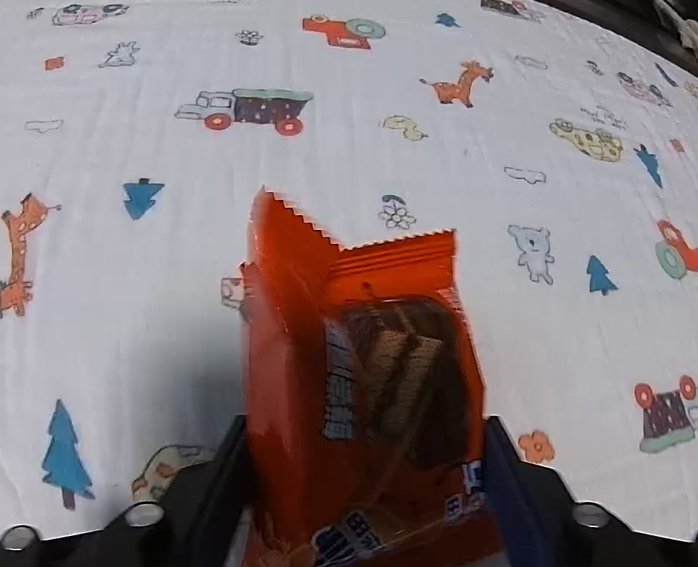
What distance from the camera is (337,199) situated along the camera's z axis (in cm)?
16.7

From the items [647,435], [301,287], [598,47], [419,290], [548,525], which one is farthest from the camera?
[598,47]

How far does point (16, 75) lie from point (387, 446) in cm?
25.6

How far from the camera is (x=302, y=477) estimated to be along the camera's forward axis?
8.1 cm

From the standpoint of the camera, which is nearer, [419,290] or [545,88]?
[419,290]

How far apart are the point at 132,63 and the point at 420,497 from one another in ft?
0.725

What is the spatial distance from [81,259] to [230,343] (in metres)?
0.064

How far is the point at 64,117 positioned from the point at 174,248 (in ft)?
0.320

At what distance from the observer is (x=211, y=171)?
0.539ft

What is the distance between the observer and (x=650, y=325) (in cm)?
16.6

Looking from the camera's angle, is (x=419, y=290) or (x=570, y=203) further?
(x=570, y=203)

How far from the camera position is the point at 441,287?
11.8 cm

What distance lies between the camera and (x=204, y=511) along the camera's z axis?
2.87 inches

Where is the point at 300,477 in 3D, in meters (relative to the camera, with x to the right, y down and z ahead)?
(-0.009, 0.037, 0.081)

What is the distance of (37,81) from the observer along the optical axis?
17.8 cm

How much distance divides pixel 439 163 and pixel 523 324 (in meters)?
0.075

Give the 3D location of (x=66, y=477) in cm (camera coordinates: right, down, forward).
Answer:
(-8.5, 5.6, 10.8)

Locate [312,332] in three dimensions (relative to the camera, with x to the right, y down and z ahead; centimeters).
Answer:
(-0.7, 1.0, 8.9)

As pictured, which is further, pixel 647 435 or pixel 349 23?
pixel 349 23

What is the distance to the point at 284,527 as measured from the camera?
84mm

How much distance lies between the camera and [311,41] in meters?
0.211

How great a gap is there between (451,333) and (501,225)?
87mm

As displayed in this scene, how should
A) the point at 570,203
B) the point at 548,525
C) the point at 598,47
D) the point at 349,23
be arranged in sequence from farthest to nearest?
the point at 598,47 > the point at 349,23 > the point at 570,203 > the point at 548,525
